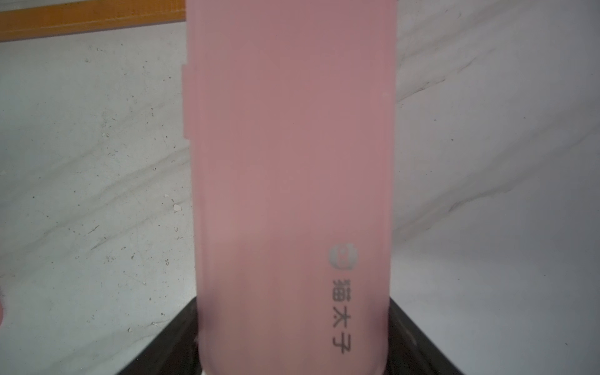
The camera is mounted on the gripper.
Along the camera's viewing axis, the shelf at (81, 19) is 20 cm out.
Going straight from the spot at pixel (448, 38) to the shelf at (81, 19) covers 33 cm.
The spot at pixel (175, 183) and the spot at pixel (469, 18) sit about 29 cm from each other.
The spot at pixel (83, 34) has a depth from the camera of 22 cm.
The z-distance from the camera to the spot at pixel (537, 22) is 17 cm.
From the viewpoint of this photo, the spot at pixel (175, 183) is 20 cm away.
Of the spot at pixel (130, 247) and the spot at pixel (518, 299), the camera is closer to the spot at pixel (518, 299).
The range from the camera to the spot at pixel (469, 18) is 18 cm.
